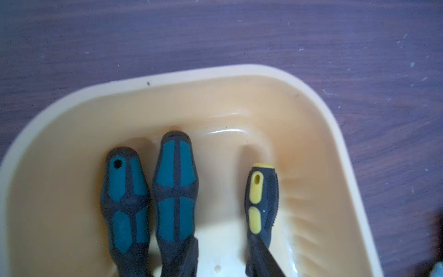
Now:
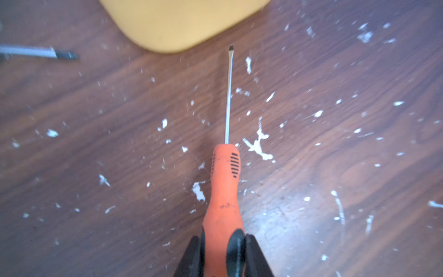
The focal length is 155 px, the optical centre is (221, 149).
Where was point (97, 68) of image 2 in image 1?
out of view
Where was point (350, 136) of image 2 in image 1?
out of view
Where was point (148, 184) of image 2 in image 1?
out of view
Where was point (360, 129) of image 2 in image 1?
out of view
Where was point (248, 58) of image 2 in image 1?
out of view
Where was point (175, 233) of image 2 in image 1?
out of view
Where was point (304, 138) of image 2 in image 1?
out of view
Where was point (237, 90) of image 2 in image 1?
out of view
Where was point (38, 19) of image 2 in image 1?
out of view
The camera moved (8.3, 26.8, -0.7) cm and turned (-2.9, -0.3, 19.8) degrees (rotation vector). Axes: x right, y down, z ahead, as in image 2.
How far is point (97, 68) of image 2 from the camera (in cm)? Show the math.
In image 1: out of view, so can't triangulate
Depth by eye ≈ 12.0 cm
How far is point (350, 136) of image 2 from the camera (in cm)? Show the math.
In image 1: out of view, so can't triangulate
Depth by eye ≈ 13.3 cm
